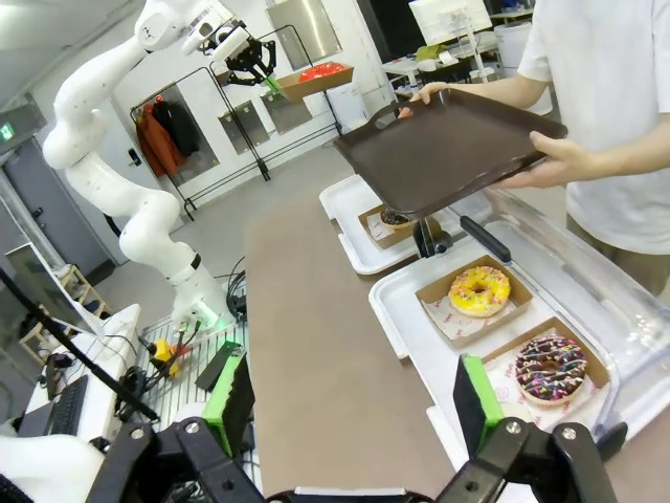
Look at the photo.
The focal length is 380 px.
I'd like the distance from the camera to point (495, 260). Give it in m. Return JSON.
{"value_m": 0.582}
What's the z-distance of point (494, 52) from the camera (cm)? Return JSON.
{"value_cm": 298.1}
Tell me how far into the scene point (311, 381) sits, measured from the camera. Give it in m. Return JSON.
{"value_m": 0.592}
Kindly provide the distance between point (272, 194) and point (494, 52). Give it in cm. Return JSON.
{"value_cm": 252.8}
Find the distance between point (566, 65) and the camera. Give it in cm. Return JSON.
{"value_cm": 49.1}
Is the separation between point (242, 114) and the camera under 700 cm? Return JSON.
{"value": true}
